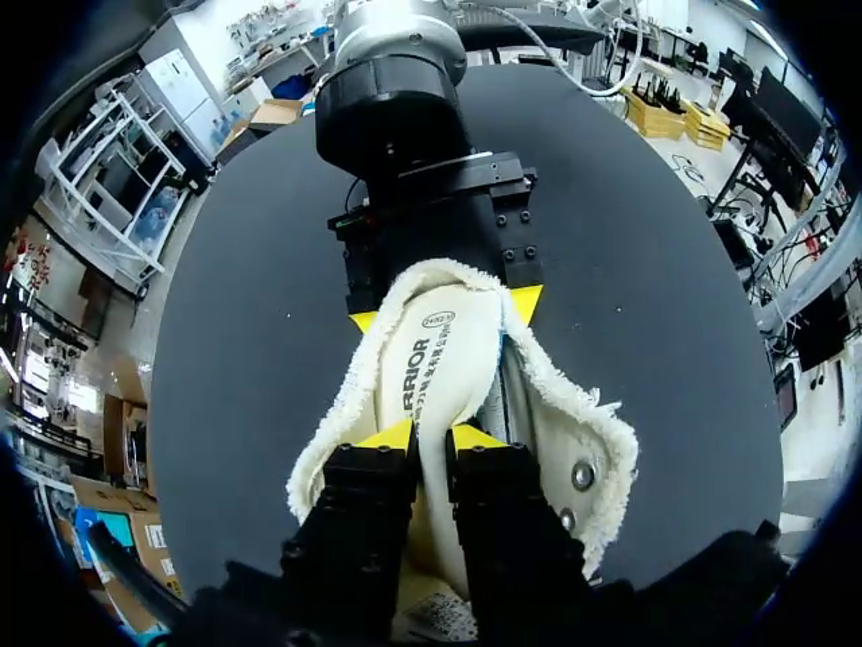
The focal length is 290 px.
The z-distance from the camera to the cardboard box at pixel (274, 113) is 86 cm.
